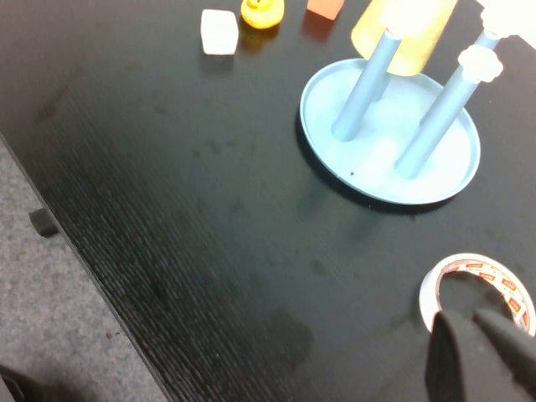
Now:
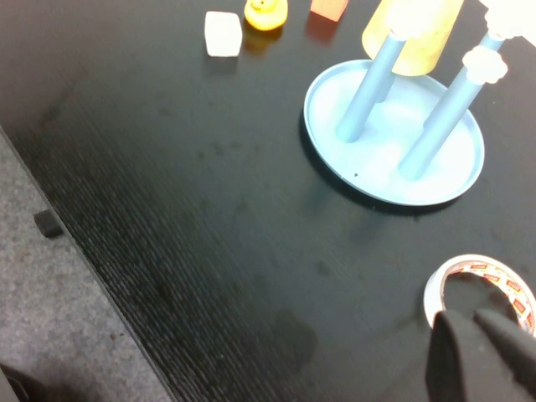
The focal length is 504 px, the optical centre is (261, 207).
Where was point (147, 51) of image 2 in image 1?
[143, 49]
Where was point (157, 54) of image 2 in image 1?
[152, 52]
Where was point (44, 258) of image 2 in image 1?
[40, 257]
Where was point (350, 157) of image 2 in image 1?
[346, 155]
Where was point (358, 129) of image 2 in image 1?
[353, 128]
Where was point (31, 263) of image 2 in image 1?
[27, 262]
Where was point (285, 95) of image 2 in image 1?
[281, 94]
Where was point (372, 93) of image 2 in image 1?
[368, 92]
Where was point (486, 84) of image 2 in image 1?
[481, 82]
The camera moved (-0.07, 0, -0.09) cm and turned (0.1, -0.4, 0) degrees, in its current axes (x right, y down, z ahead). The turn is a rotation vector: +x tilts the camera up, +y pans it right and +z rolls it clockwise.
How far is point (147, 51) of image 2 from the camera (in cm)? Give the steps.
Match in image 1: (143, 49)
Lens distortion: small
Corrected for the turn = (143, 49) rotated by (-0.1, 0.4, 0) degrees = (147, 50)
Disparity in y = 50 - 51 = -1 px, too small to triangulate
Depth: about 51.0 cm
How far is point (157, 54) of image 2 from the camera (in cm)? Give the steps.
Match in image 1: (152, 52)
Lens distortion: small
Corrected for the turn = (152, 52) rotated by (-0.1, 0.4, 0) degrees = (156, 53)
Disparity in x = 156 - 157 = -1 px, too small to triangulate
Depth: about 51.0 cm
